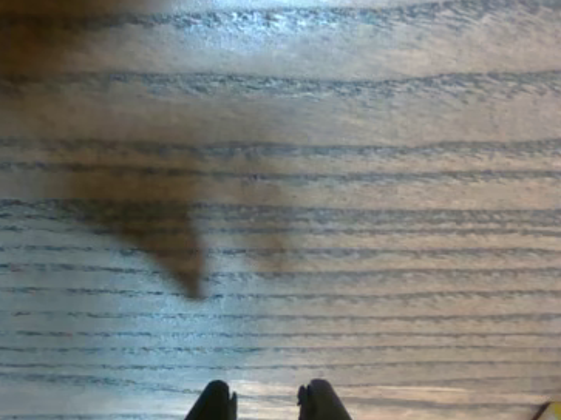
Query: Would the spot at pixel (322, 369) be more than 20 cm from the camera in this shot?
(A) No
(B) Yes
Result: (A)
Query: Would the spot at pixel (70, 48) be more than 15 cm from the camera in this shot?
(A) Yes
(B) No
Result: (B)
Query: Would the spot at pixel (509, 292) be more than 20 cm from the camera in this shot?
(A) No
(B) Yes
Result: (A)
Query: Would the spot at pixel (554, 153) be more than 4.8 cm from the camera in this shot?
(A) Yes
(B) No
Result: (A)
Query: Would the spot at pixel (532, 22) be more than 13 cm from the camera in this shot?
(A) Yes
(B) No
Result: (B)
